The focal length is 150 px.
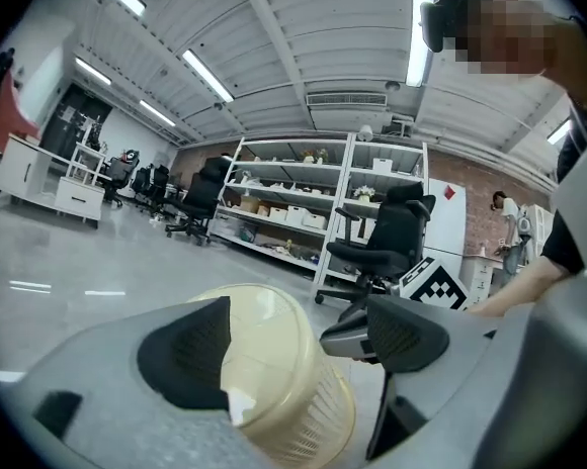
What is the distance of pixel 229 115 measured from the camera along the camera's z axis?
2.94m

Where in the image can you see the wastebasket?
(274, 372)

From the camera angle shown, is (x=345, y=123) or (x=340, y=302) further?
(x=345, y=123)

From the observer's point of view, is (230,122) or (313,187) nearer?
(313,187)

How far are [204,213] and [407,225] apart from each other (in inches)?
85.95

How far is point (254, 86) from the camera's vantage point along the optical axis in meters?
2.08

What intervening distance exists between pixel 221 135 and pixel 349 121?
13.406ft

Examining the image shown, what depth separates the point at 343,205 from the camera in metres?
1.75

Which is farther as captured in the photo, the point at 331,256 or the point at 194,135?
the point at 194,135

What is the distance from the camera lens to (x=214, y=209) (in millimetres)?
2036

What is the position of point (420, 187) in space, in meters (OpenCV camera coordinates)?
(0.994, -0.354, 0.945)

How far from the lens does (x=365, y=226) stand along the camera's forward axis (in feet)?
5.14

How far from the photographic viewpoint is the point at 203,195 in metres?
2.11

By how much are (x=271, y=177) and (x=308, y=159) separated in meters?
0.98

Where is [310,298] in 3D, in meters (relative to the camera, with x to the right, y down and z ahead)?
(0.129, 0.509, 1.159)

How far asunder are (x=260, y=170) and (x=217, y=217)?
1117 millimetres

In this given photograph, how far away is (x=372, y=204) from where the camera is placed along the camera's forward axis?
5.221 feet

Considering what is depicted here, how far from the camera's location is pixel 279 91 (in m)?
2.15
